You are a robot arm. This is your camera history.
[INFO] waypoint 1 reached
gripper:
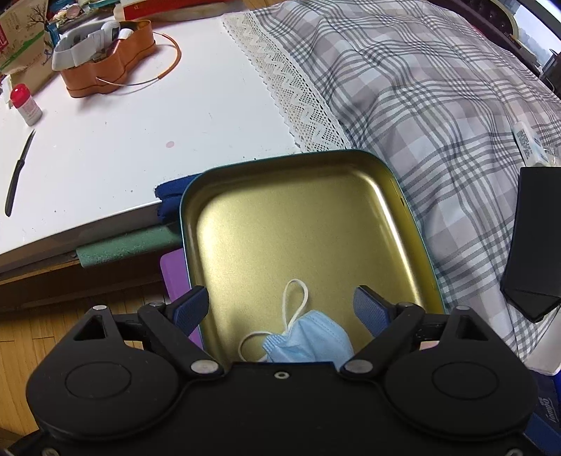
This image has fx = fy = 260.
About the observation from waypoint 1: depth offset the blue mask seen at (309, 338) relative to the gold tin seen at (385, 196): -0.09 meters
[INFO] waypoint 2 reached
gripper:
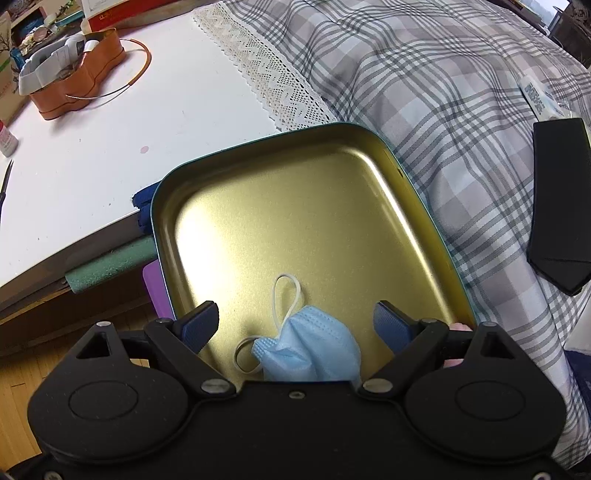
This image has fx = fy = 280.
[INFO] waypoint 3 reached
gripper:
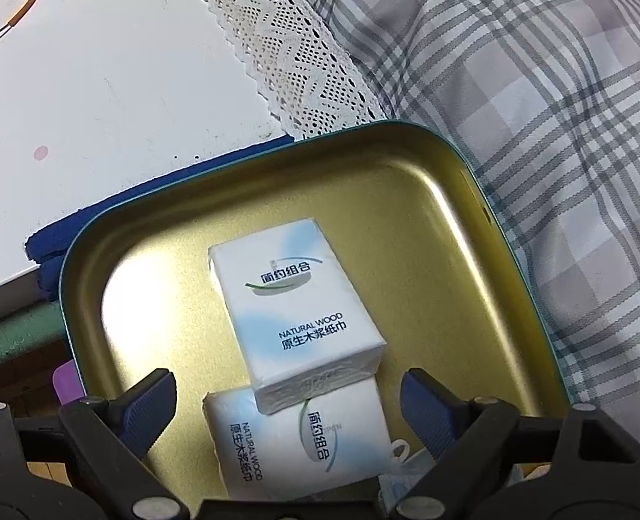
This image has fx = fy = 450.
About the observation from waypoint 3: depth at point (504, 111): 0.20 meters
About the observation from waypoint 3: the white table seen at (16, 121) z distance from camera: 0.24 meters
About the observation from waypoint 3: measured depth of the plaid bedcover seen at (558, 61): 0.19 meters
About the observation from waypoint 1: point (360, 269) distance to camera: 0.23 meters
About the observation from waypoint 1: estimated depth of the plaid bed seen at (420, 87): 0.24 meters
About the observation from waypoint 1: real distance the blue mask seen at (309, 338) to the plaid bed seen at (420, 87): 0.28 meters
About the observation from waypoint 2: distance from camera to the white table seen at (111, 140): 0.26 meters
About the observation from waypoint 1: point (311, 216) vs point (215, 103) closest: point (311, 216)
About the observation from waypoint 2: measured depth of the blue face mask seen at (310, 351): 0.15 meters
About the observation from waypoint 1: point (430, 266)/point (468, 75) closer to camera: point (430, 266)
